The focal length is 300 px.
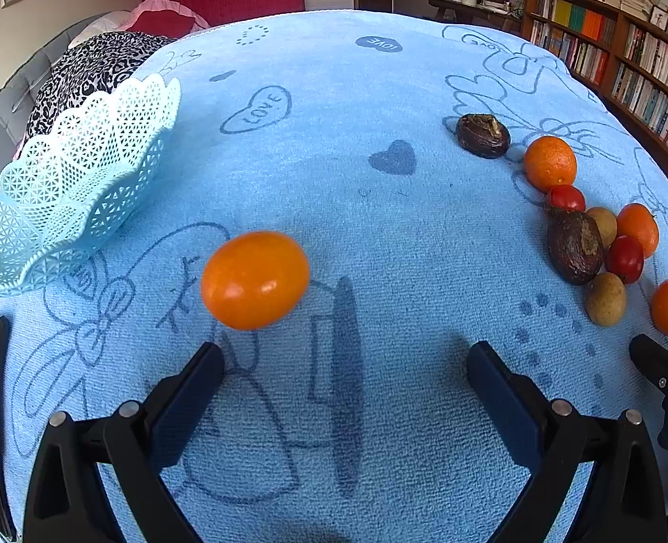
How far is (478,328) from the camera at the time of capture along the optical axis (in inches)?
4.49

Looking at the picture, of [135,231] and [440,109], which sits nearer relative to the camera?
[135,231]

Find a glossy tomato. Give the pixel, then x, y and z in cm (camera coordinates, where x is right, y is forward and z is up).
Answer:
(255, 280), at (-2.7, 9.9, -0.3)

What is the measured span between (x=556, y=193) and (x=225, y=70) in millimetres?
361

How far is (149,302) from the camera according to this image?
0.13 m

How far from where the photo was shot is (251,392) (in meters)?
0.10

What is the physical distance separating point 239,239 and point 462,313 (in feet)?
0.31

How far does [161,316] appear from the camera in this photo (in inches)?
4.78

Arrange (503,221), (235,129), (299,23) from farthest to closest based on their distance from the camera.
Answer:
(299,23) → (235,129) → (503,221)

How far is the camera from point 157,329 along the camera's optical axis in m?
0.12

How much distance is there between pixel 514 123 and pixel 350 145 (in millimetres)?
154

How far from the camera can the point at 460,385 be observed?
0.10m

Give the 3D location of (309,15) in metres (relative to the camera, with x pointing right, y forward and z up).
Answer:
(-0.046, 0.365, 0.432)

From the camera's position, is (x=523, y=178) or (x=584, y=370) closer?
(x=584, y=370)

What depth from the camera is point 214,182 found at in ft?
0.56

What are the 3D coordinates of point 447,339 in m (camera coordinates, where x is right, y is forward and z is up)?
(0.046, 0.112, -0.028)

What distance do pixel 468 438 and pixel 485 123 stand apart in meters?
0.19

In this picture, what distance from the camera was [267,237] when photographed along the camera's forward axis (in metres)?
0.11
